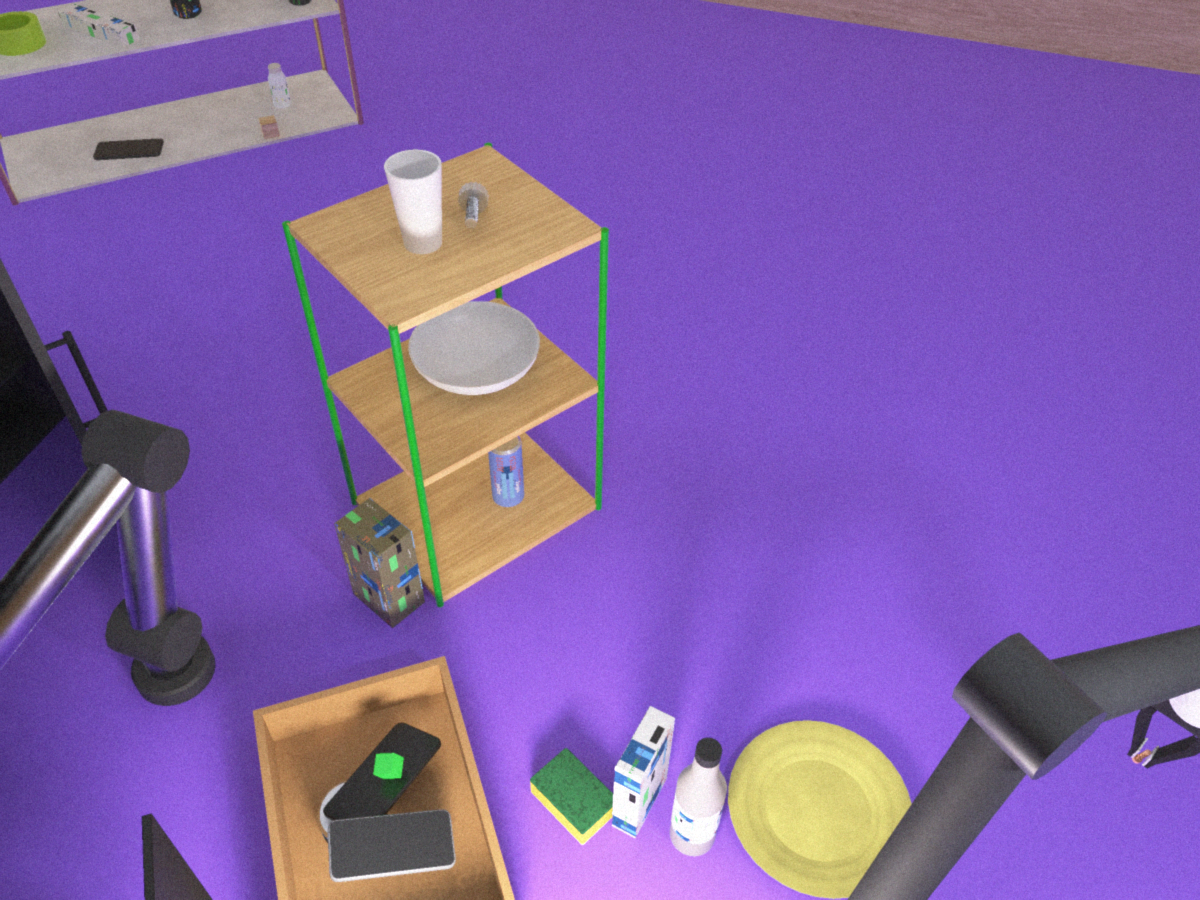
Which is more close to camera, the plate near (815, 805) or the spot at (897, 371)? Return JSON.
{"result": "plate near (815, 805)"}
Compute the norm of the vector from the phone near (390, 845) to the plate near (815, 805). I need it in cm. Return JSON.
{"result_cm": 55}
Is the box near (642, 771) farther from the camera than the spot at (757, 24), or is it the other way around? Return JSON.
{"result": "spot at (757, 24)"}
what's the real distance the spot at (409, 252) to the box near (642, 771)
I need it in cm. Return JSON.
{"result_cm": 69}
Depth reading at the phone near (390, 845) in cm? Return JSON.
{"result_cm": 125}
